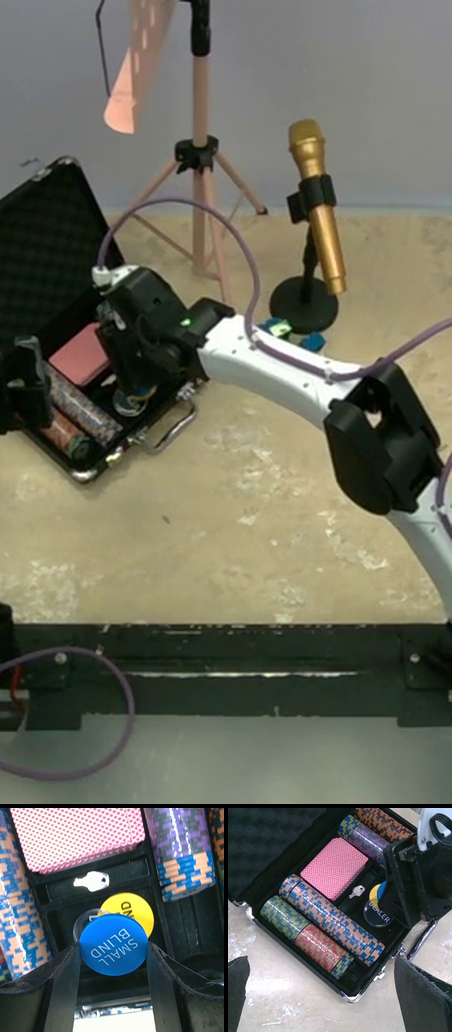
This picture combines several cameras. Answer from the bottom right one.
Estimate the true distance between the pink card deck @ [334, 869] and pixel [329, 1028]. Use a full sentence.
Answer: Taking depth into account, the pink card deck @ [334, 869] and pixel [329, 1028] are 24.3 cm apart.
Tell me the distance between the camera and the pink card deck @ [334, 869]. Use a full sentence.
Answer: The pink card deck @ [334, 869] has a depth from the camera of 40.9 cm.
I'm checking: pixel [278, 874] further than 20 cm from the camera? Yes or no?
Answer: Yes.
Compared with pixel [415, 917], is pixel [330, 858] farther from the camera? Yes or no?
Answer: Yes.
